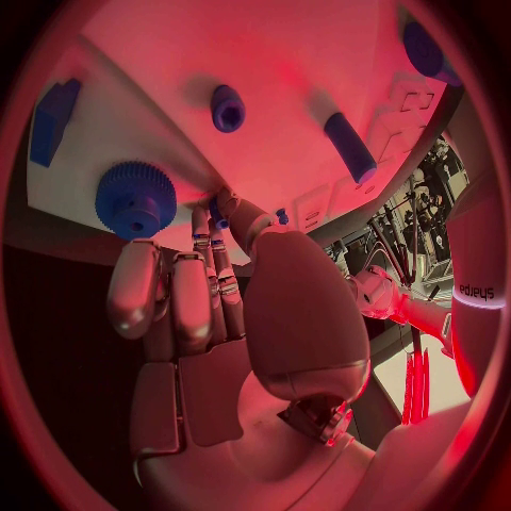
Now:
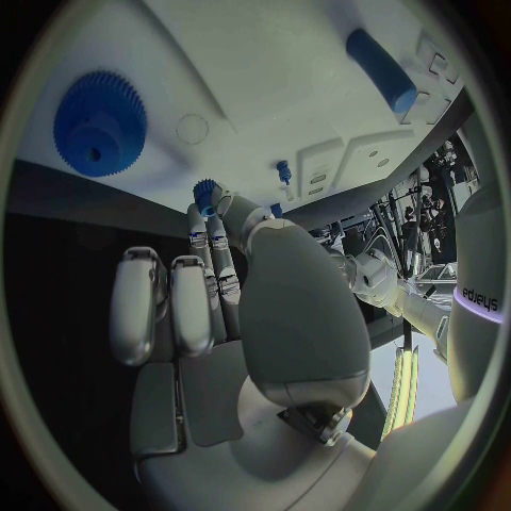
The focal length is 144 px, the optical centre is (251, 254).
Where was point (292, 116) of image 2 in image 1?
[285, 180]
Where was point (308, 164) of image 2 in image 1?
[302, 207]
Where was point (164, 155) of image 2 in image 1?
[187, 217]
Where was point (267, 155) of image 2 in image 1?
[268, 208]
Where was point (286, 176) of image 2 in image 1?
[285, 221]
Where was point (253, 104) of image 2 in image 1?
[256, 180]
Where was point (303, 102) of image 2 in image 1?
[294, 170]
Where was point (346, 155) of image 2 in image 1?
[334, 194]
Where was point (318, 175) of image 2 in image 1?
[312, 213]
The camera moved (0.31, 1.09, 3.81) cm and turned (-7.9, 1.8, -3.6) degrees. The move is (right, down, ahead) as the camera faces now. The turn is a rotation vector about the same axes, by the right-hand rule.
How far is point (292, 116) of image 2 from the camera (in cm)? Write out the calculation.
Same point in image 1: (285, 180)
Lens distortion: too large to triangulate
Estimated depth ≈ 9.2 cm
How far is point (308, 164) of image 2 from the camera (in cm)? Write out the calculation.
Same point in image 1: (302, 207)
Lens distortion: too large to triangulate
Estimated depth ≈ 15.2 cm
